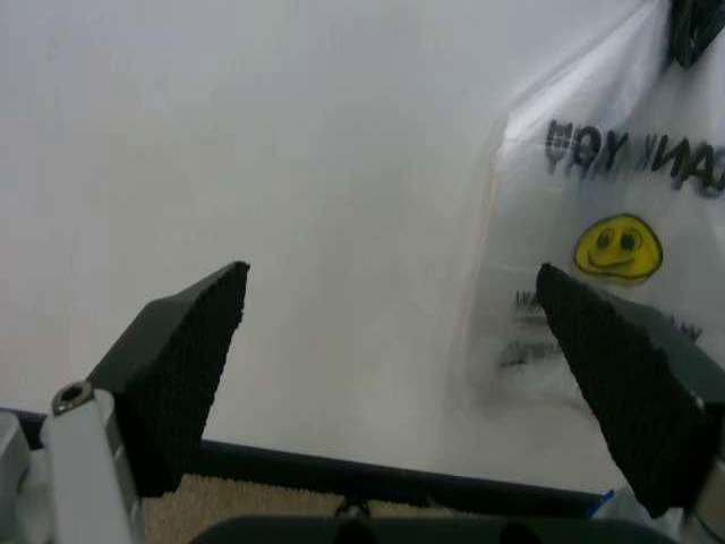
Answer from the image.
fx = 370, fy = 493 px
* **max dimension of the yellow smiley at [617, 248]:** 9.2 cm.
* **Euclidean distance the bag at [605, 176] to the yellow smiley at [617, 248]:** 8.2 cm.
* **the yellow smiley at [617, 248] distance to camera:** 43.1 cm.
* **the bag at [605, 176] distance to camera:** 38.8 cm.
